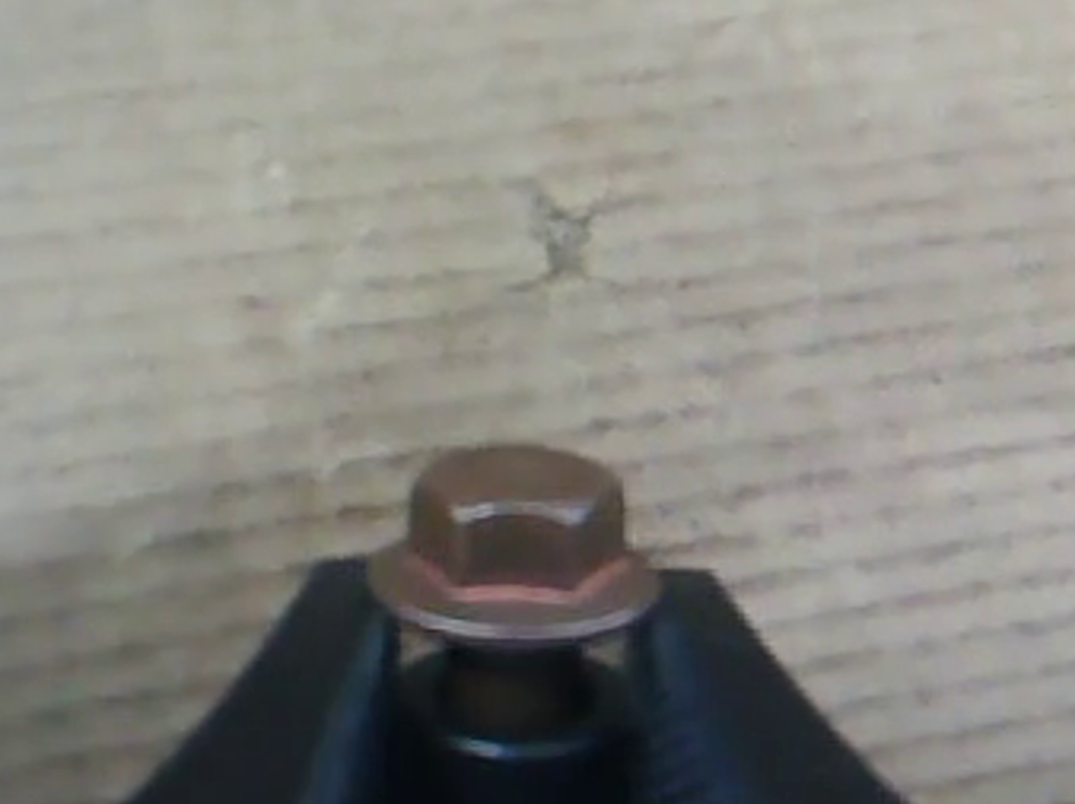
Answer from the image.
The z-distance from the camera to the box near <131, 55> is 6 inches.
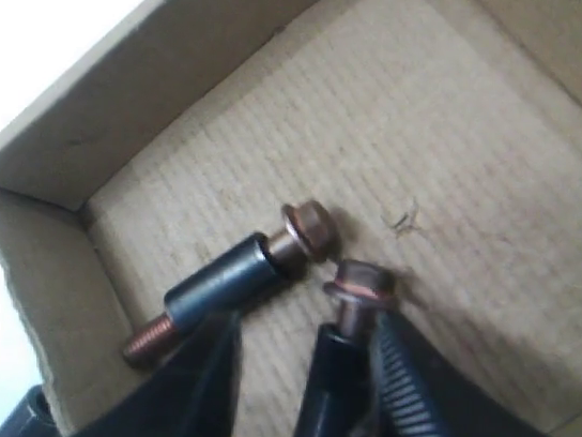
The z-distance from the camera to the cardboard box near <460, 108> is 6 inches.
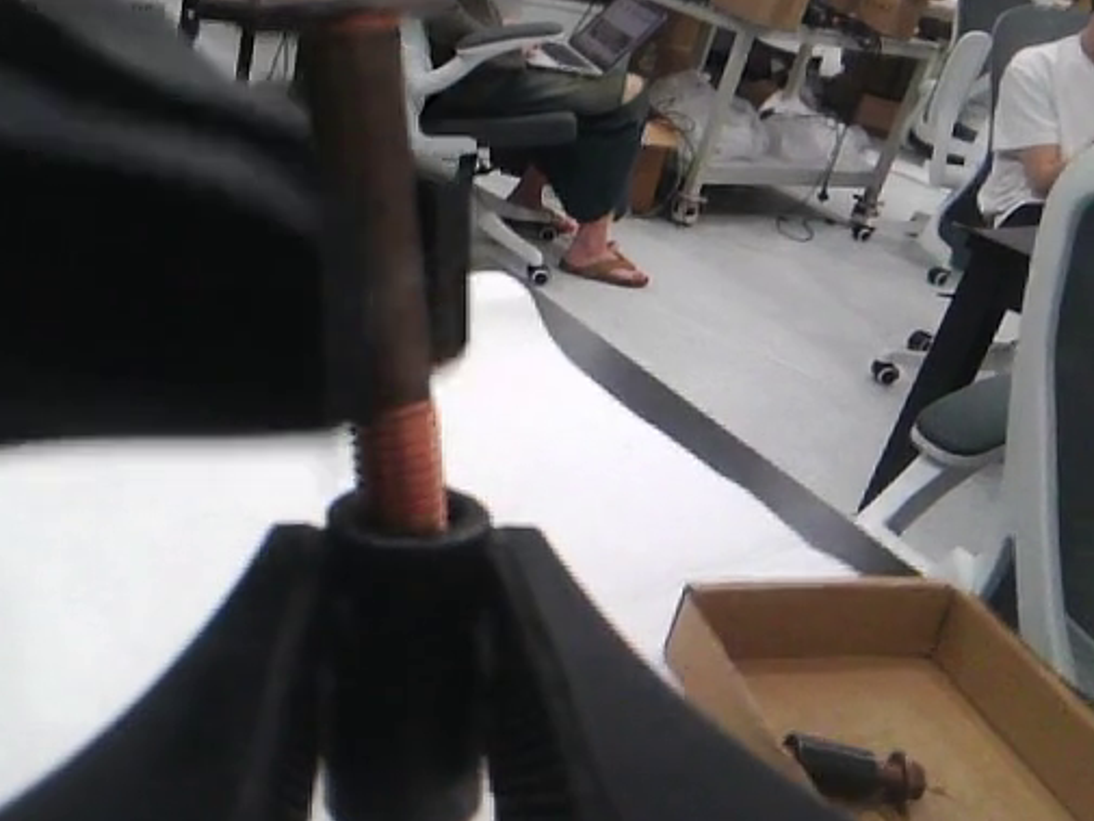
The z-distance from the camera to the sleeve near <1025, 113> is 102 inches.
